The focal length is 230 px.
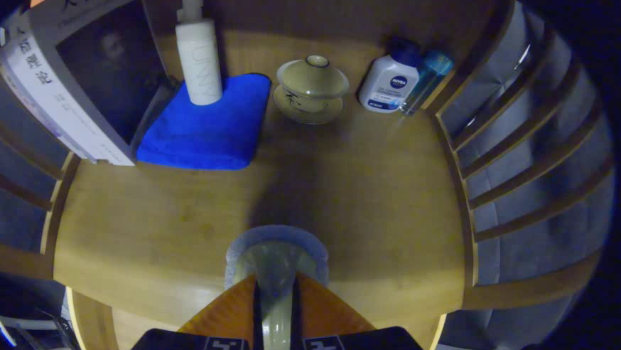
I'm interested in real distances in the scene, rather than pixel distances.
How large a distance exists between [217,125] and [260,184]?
0.296ft

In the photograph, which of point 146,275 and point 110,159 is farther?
point 110,159

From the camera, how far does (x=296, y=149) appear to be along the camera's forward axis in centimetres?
25.3

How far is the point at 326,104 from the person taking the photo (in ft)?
0.83

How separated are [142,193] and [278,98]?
0.20 meters

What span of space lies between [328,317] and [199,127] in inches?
9.29

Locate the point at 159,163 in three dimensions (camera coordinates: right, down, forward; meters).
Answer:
(-0.162, -0.017, 0.209)

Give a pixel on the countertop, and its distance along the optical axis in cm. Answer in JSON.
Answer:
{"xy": [159, 225], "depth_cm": 18.4}

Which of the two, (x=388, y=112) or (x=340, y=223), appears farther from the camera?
(x=388, y=112)

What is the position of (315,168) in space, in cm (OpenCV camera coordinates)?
(0.6, -0.8, 24.6)

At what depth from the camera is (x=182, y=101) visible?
24.3 centimetres

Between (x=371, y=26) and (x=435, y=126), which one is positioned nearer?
(x=371, y=26)

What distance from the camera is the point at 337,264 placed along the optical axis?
0.20 metres

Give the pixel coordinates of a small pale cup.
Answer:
(276, 261)

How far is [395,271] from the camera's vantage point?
20.7 centimetres

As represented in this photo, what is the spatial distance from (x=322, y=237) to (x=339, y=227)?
0.02m

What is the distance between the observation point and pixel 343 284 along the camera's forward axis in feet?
0.64

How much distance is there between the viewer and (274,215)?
0.700 ft

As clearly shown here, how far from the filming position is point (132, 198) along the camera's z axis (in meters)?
0.19
